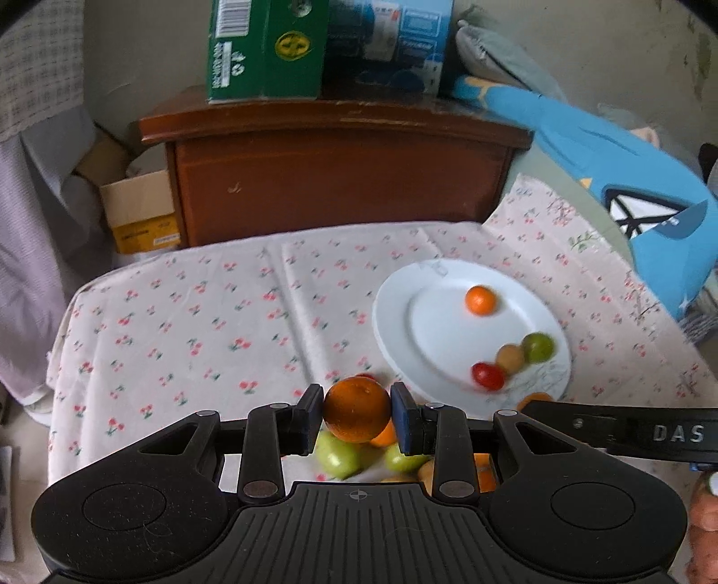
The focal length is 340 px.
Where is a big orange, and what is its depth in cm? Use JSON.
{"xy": [357, 406], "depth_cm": 14.1}
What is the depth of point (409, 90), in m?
0.494
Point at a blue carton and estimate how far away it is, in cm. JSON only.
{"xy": [382, 43], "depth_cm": 44.0}
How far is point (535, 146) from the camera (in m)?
0.394
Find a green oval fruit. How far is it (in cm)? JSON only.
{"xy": [340, 459], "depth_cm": 19.4}
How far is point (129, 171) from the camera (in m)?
0.501
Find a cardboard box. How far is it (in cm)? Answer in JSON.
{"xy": [265, 45], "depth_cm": 23.2}
